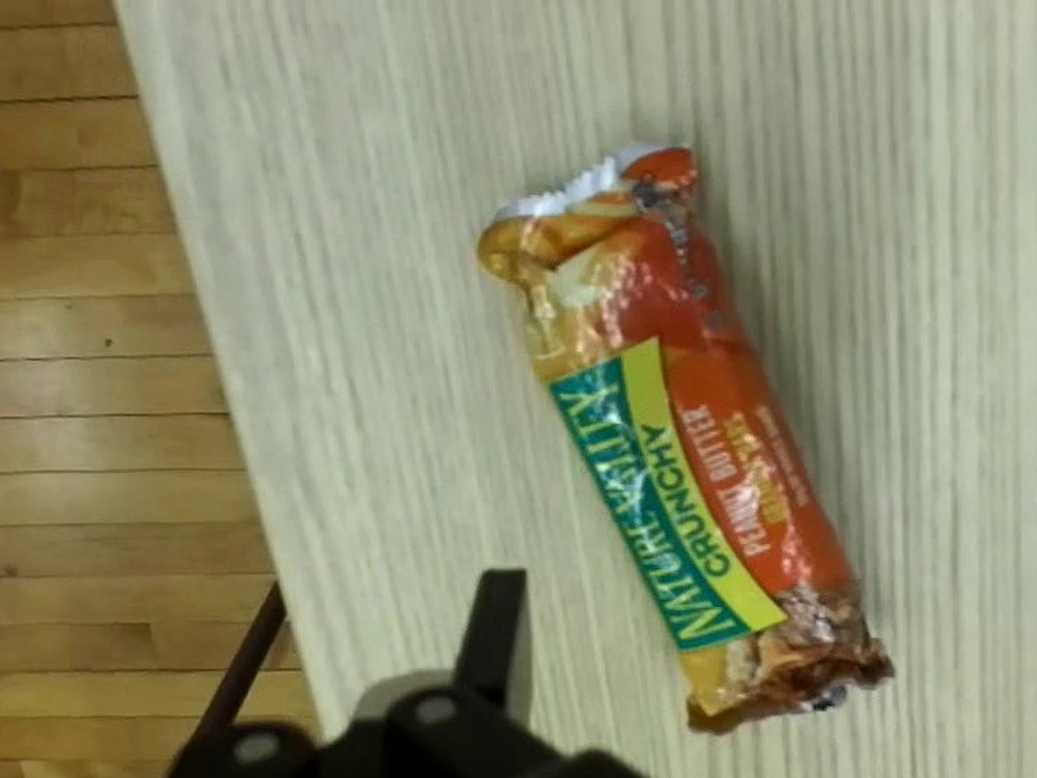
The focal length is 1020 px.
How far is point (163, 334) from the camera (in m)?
1.09
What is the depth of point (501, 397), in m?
0.23
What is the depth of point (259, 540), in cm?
117.4
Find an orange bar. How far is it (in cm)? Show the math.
Location: (696, 473)
Opposite edges: (574, 178), (781, 714)
Apparent size = √((781 − 574)² + (714 − 178)²) = 575 px
Real size ≈ 12.2 cm
Distance from the camera = focal length × real size ÷ apparent size = 1020 × 12.2 ÷ 575 = 21.6 cm
